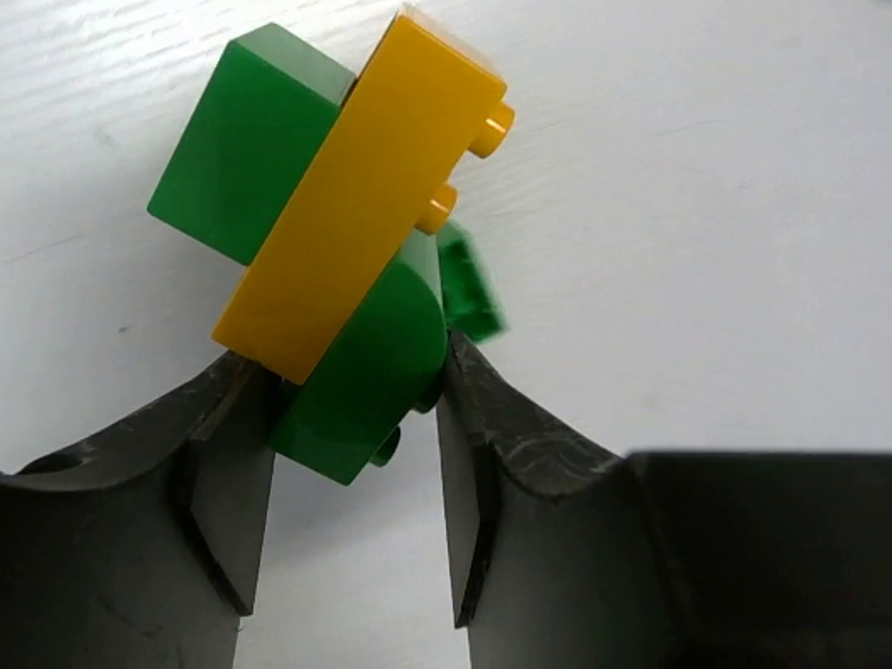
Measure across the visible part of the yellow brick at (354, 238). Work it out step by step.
Physical span ~ 6.4 cm
Edges: (277, 372), (464, 51)
Span in pixels = sqrt((464 - 277)**2 + (372 - 51)**2) = 371 px
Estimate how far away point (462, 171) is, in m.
0.193
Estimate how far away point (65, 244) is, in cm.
17.6
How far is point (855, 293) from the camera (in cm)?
23.7
